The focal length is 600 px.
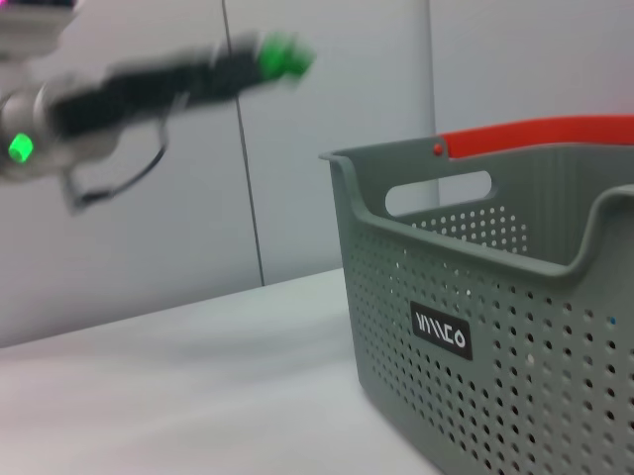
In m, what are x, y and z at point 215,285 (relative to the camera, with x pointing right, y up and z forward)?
(-0.148, -0.061, 0.827)

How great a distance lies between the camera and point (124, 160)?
0.754 meters

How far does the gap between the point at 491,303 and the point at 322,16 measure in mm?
604

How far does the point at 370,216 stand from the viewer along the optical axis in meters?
0.388

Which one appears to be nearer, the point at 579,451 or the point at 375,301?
the point at 579,451

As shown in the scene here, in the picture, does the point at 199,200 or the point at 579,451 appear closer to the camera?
the point at 579,451

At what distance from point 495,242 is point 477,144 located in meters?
0.093

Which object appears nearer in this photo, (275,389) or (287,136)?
(275,389)

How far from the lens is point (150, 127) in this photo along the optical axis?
0.755 meters

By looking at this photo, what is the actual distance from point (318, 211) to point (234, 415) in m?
0.418

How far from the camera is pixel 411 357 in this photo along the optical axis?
14.82 inches

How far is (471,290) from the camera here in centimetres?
30.3

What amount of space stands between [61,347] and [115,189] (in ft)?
0.680

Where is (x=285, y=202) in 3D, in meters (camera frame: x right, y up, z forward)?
(-0.052, 0.054, 0.835)

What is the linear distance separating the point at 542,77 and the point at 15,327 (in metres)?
0.665

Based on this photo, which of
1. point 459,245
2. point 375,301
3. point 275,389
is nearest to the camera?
point 459,245

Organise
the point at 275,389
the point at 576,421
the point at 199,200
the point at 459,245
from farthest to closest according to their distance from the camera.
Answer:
the point at 199,200 → the point at 275,389 → the point at 459,245 → the point at 576,421

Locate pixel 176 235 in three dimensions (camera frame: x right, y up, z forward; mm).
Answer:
(-193, 8, 796)

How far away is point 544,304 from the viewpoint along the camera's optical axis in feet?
0.856

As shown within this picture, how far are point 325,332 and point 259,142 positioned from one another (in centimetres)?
30.7

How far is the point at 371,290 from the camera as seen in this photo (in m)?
0.416

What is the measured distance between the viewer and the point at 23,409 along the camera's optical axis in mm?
530

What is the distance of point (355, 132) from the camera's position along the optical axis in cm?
84.3
